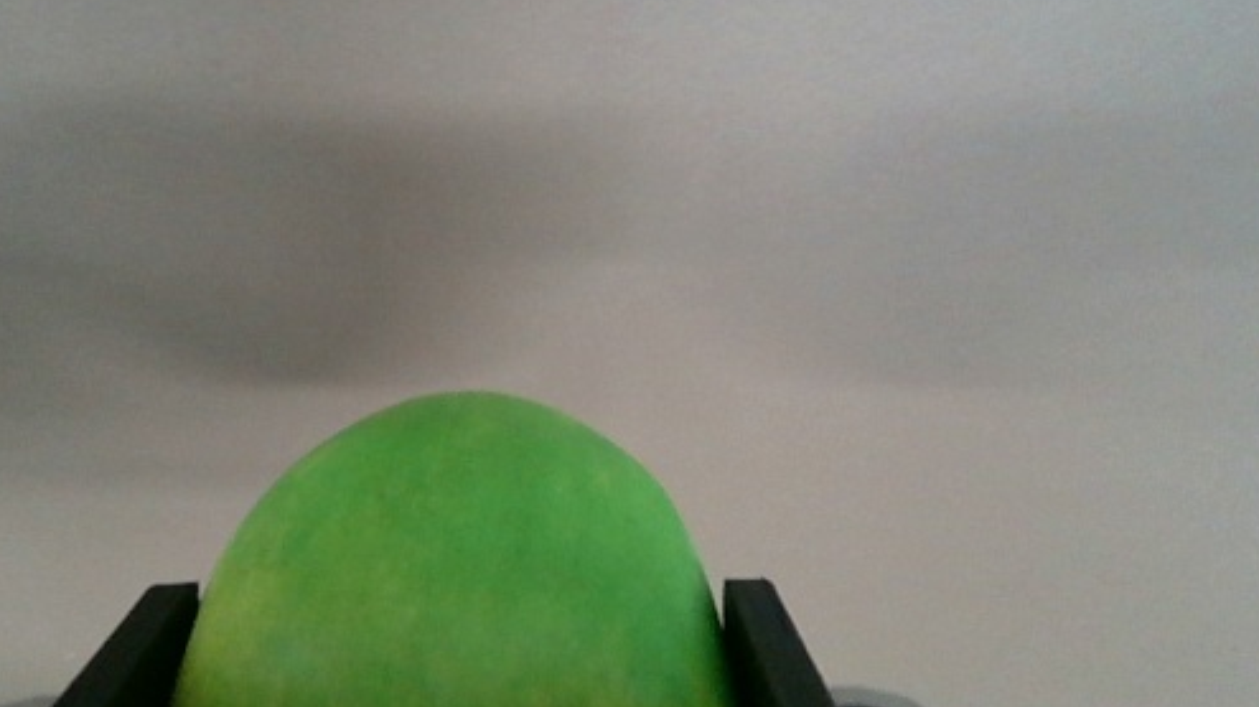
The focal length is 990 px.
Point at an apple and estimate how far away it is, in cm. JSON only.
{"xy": [456, 652], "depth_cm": 11.3}
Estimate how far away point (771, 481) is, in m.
0.32
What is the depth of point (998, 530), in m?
0.33
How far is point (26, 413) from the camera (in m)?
0.32
